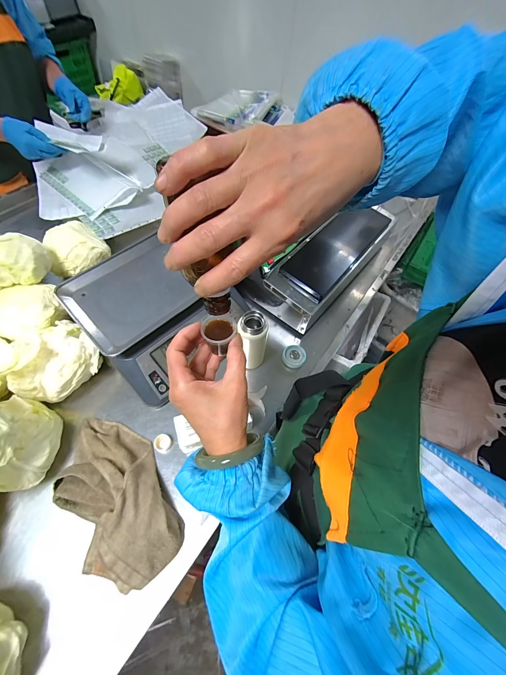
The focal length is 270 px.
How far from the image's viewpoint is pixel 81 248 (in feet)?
2.330

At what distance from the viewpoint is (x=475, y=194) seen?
23.6 cm

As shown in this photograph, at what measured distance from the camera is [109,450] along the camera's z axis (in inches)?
20.10

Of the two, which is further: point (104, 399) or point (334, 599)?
point (104, 399)

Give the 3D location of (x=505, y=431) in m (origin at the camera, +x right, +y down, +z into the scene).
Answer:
(0.151, 0.056, 0.163)

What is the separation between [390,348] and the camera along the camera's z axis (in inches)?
13.05

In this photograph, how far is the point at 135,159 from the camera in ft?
3.031

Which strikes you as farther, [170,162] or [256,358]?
[256,358]

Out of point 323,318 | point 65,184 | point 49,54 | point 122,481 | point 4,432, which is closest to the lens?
point 4,432

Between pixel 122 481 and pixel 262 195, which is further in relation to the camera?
pixel 122 481

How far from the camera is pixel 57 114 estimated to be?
66.36 inches

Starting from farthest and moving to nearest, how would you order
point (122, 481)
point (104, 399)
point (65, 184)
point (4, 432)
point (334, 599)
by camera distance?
point (65, 184)
point (104, 399)
point (122, 481)
point (4, 432)
point (334, 599)

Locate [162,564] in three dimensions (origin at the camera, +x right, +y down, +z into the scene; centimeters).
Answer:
(-14.1, 35.4, 42.4)

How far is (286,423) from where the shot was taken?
0.422 metres

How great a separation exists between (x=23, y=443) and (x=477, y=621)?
597 millimetres

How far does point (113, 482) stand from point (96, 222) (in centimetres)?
68.6

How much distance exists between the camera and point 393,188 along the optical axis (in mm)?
215

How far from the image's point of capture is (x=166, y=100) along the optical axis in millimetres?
1132

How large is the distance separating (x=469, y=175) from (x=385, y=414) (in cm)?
22.6

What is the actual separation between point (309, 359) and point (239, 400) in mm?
420

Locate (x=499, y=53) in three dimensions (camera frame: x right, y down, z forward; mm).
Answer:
(193, -222, 213)

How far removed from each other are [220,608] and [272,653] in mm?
56

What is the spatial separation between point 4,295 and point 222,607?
2.359 feet
